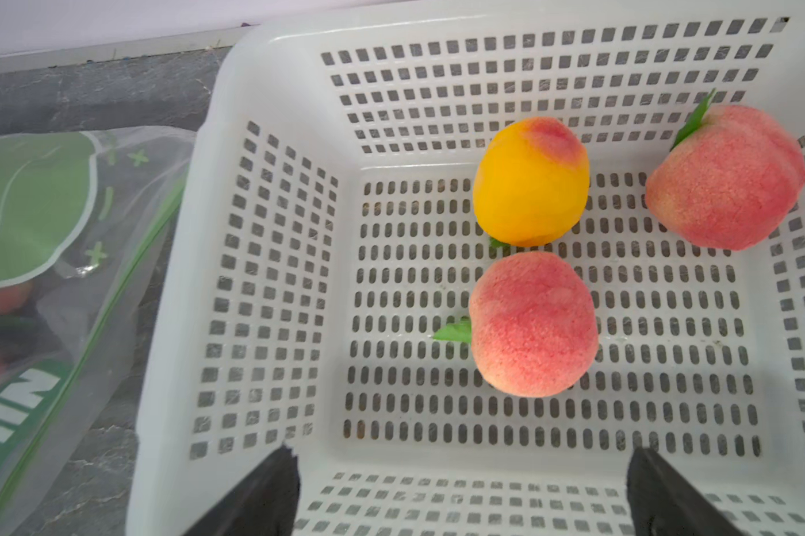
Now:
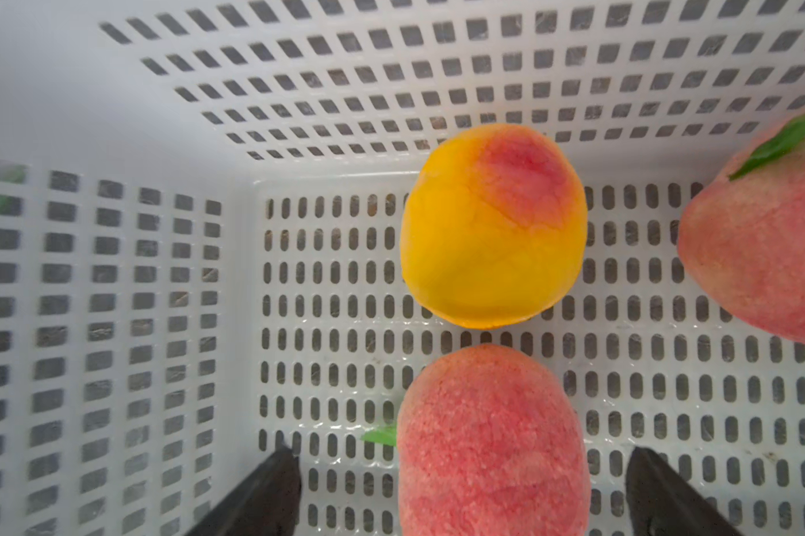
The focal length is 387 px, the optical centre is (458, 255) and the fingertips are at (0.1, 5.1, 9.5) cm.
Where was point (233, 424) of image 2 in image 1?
[333, 334]
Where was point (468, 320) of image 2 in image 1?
[516, 238]
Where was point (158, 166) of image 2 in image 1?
[313, 146]
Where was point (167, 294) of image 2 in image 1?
[308, 228]
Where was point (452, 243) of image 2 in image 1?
[510, 180]
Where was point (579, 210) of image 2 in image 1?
[585, 162]
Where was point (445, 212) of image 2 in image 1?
[507, 159]
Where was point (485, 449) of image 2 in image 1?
[536, 282]
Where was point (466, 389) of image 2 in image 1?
[521, 258]
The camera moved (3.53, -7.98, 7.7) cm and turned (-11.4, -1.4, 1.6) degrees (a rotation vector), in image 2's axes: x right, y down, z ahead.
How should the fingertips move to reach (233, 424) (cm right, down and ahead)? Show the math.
In image 1: (333, 334)
Lens distortion: small
Without the rotation = (333, 334) rotated by (11.4, 1.4, -1.6) degrees = (347, 259)
Parallax in y = 259 - 424 = -165 px
Pixels from centre = 259 - 255 = 4 px
Depth = (focal length * move down - pixels from centre * move ahead) / parallax = (387 * (-7.98) - 4 * 7.7) / (-165) = (-3088.26 - 30.8) / (-165) = -3119.06 / (-165) = 18.9 cm
Right of the camera ~ -11.0 cm
Down from the camera ~ 7.8 cm
From the fingertips = (right, down, depth) - fingertips = (-11.0, 7.8, 18.9) - (0.1, 5.1, 9.5) = (-11.1, 2.7, 9.4) cm
Would closing now pinch that exact spot? no
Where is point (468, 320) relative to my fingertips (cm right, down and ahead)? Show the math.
In image 1: (516, 238)
Lens distortion: small
Without the rotation = (516, 238) rotated by (11.4, 1.4, -1.6) degrees = (526, 157)
Parallax in y = 157 - 320 = -163 px
Pixels from centre = 157 - 255 = -98 px
Depth = (focal length * move down - pixels from centre * move ahead) / parallax = (387 * (-7.98) - (-98) * 7.7) / (-163) = (-3088.26 - (-754.6)) / (-163) = -2333.66 / (-163) = 14.3 cm
Right of the camera = (x - centre x) * depth / focal length = (468 - 458) * 14.3 / 387 = 0.4 cm
Down from the camera = (y - centre y) * depth / focal length = (320 - 255) * 14.3 / 387 = 2.4 cm
From the fingertips = (right, down, depth) - fingertips = (0.4, 2.4, 14.3) - (0.1, 5.1, 9.5) = (0.3, -2.7, 4.8) cm
Would closing now pinch that exact spot? no
